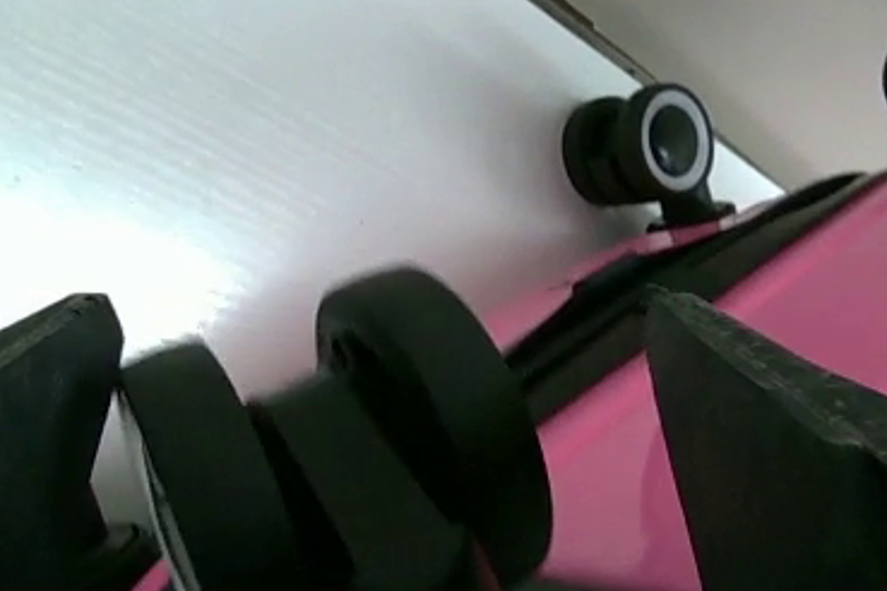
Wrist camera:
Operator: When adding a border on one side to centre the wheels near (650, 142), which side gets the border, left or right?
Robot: right
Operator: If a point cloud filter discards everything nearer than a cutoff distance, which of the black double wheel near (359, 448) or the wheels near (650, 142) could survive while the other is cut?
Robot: the wheels
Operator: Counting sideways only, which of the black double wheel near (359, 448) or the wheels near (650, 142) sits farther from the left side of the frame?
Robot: the wheels
